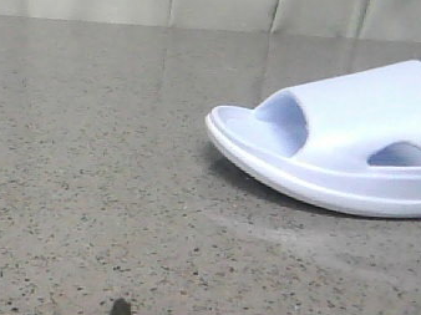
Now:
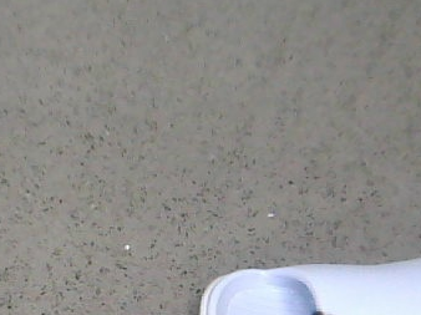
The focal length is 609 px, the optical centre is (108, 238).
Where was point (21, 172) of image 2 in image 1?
[58, 98]
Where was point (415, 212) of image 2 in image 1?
hidden
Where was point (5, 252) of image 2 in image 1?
[48, 124]
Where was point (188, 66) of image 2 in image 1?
[182, 68]
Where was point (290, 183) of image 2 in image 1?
hidden
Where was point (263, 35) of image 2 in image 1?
[238, 60]
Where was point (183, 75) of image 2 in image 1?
[179, 71]
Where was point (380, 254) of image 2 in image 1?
hidden
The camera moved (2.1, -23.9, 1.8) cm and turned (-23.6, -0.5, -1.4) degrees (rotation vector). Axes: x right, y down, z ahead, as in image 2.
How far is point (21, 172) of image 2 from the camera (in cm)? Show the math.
Match in image 1: (58, 98)
Lens distortion: small
Without the rotation = (58, 98) rotated by (23.6, 0.5, 1.4) degrees = (61, -215)
Disparity in y = -215 - 172 = -387 px
Pixels from centre = -215 - 238 = -453 px
Depth = (focal length * move down - pixels from centre * move ahead) / disparity = (609 * (-23.9) - (-453) * 1.8) / (-387) = (-14555.1 - (-815.4)) / (-387) = -13739.7 / (-387) = 35.5 cm
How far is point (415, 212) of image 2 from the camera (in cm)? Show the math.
Match in image 1: hidden, so can't triangulate
Depth: about 35.8 cm
